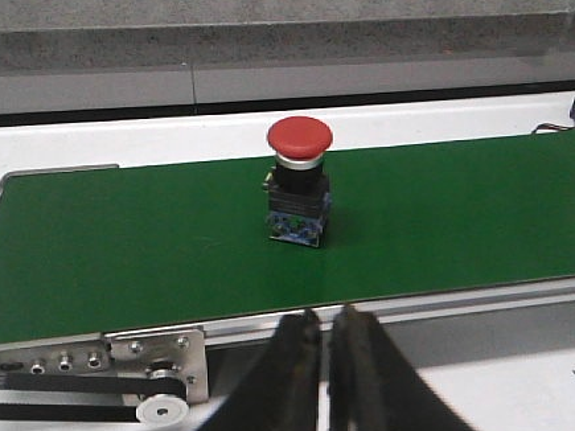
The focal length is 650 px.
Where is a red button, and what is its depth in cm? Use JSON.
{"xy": [298, 136], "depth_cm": 38.3}
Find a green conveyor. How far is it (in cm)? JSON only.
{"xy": [107, 249], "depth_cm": 40.3}
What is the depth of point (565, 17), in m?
0.656
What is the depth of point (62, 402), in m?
0.357
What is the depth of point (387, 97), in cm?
69.4
